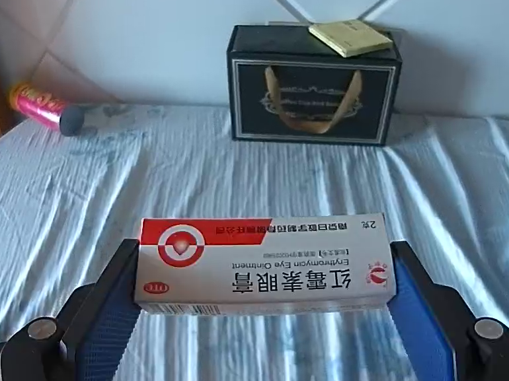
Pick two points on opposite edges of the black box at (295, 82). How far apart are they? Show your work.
True span ≈ 27.6 cm
Edge pixels: (229, 80), (396, 87)
Span in pixels = √((396 − 229)² + (87 − 80)²) = 167 px
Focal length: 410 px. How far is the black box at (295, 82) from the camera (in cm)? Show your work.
Distance = focal length × true span ÷ span in pixels = 410 × 27.6 ÷ 167 = 67.8 cm
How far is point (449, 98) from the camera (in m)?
0.80
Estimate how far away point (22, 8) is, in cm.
71.9
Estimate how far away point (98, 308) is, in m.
0.08
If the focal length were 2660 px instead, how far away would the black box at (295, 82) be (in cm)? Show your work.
Distance = focal length × true span ÷ span in pixels = 2660 × 27.6 ÷ 167 = 439.6 cm
